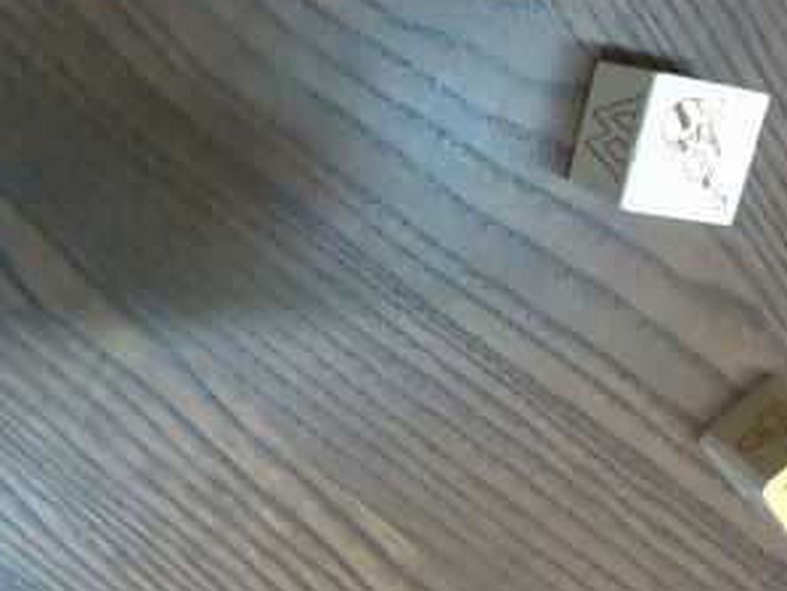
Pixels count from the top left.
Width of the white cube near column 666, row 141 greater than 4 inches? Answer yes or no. no
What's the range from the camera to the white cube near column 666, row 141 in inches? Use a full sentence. In this image, the depth of the white cube near column 666, row 141 is roughly 7.4 inches.
